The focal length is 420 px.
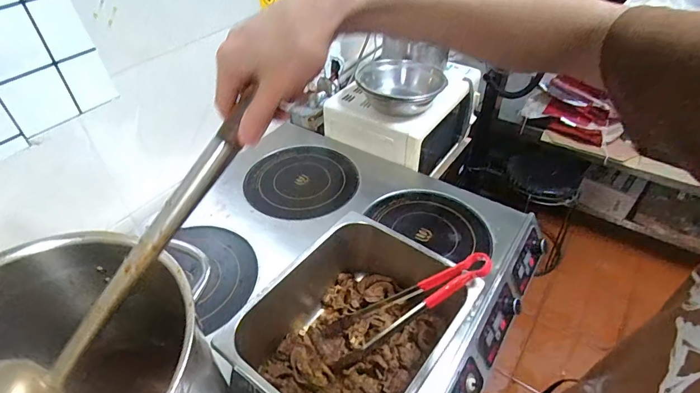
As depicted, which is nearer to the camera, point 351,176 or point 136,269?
point 136,269

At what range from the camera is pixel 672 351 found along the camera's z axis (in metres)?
0.268

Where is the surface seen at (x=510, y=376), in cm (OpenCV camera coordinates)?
(58.9, 66.3, 153.1)

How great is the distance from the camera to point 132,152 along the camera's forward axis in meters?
0.903

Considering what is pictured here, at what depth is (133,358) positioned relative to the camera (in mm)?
586

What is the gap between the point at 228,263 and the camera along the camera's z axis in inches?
32.84

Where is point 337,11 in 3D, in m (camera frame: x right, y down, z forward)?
(-0.008, -0.129, 0.290)

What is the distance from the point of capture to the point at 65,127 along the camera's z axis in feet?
2.501

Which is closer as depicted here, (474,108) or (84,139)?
(84,139)

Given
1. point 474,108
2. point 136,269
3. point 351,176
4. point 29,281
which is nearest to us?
point 136,269

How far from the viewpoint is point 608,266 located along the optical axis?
194.8 centimetres

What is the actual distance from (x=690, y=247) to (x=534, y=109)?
96.6 cm

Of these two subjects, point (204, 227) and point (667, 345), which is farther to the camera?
point (204, 227)

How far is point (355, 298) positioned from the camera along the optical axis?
74.4 centimetres

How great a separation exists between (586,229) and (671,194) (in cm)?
35.6

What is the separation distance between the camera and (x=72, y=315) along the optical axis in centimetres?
50.5

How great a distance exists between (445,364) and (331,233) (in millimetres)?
296

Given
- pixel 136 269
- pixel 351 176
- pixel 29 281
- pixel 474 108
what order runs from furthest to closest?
pixel 474 108 > pixel 351 176 > pixel 29 281 > pixel 136 269

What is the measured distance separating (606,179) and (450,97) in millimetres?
1050

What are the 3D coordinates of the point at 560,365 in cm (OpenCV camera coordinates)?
(78.1, 62.8, 154.5)

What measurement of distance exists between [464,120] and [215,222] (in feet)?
2.730

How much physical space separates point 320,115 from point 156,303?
0.758 m

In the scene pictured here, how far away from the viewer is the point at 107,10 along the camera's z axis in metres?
0.754
